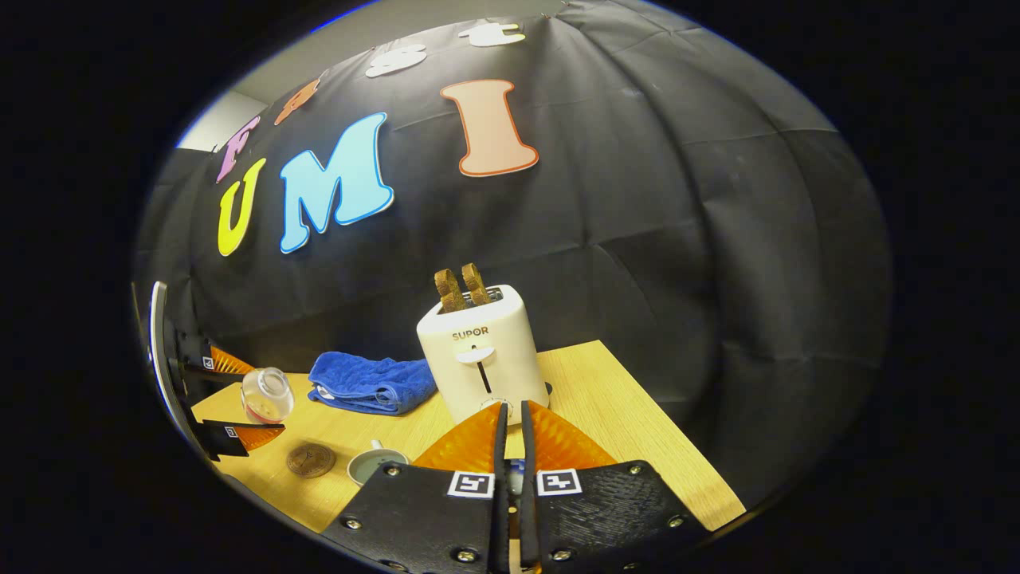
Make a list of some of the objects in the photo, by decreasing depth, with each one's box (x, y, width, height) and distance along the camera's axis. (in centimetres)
blue letter M: [280, 112, 114, 142], 40.0 cm
blue towel: [308, 352, 129, 63], 32.6 cm
white toaster: [417, 285, 132, 140], 22.9 cm

